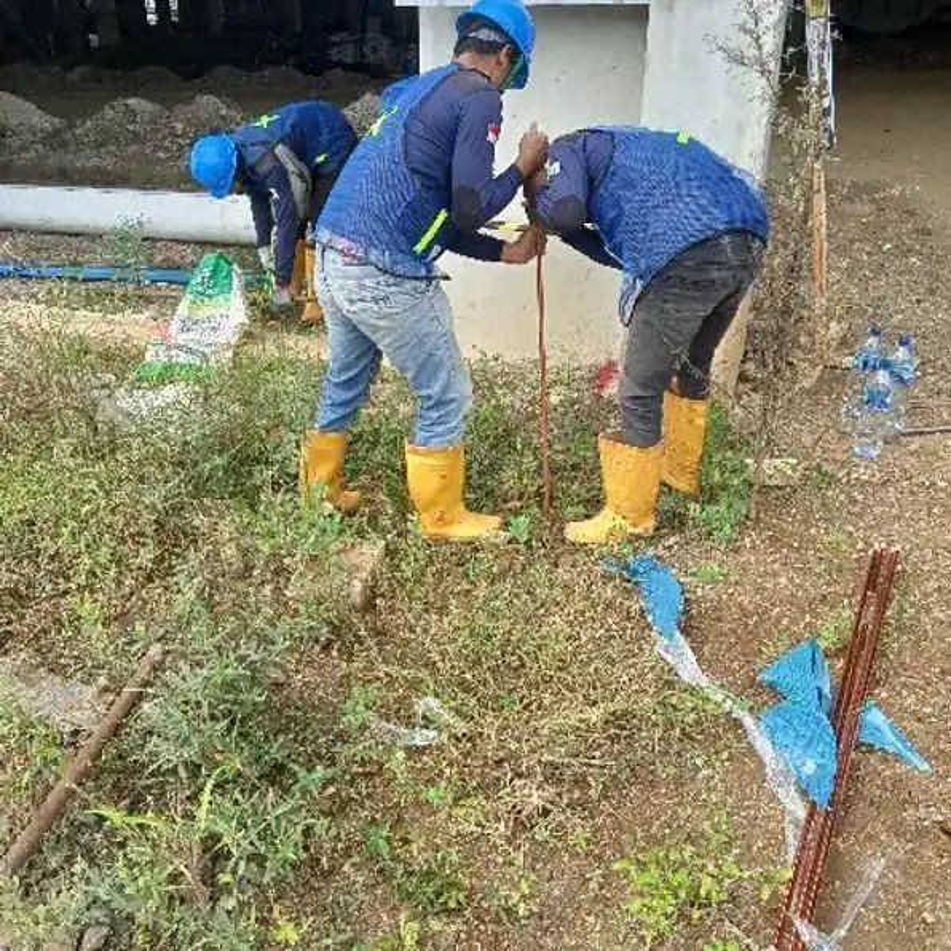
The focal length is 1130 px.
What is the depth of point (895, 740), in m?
3.160
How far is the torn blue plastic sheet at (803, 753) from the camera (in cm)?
308.6
